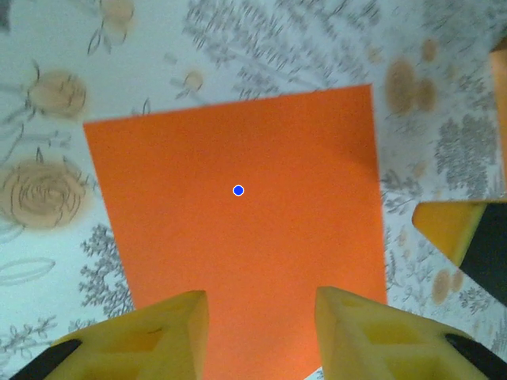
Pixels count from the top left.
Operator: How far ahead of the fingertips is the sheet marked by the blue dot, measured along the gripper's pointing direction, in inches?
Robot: 3.4 inches
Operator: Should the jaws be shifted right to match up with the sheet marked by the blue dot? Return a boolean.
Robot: false
